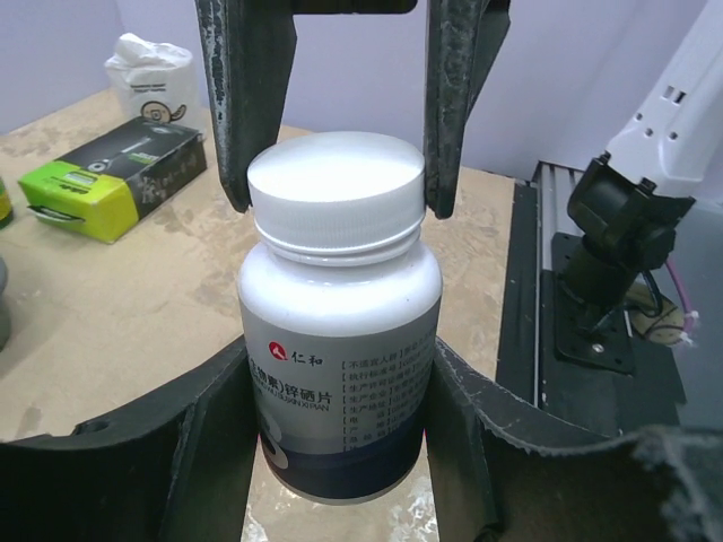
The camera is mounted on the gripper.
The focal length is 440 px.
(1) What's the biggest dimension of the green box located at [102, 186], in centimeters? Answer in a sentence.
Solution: Measured end to end, the green box located at [102, 186] is approximately 20.2 centimeters.
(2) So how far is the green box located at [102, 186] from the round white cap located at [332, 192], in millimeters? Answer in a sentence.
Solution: A string stretched from the green box located at [102, 186] to the round white cap located at [332, 192] would measure 462 millimeters.
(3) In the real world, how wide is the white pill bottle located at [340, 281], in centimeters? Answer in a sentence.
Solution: The white pill bottle located at [340, 281] is approximately 4.6 centimeters in width.
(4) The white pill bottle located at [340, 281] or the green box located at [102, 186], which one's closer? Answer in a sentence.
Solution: From the camera's viewpoint, the closer of the green box located at [102, 186] and the white pill bottle located at [340, 281] is the white pill bottle.
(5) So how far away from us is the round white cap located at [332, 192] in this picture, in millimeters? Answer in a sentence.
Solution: The camera sees the round white cap located at [332, 192] at a depth of 84 millimeters.
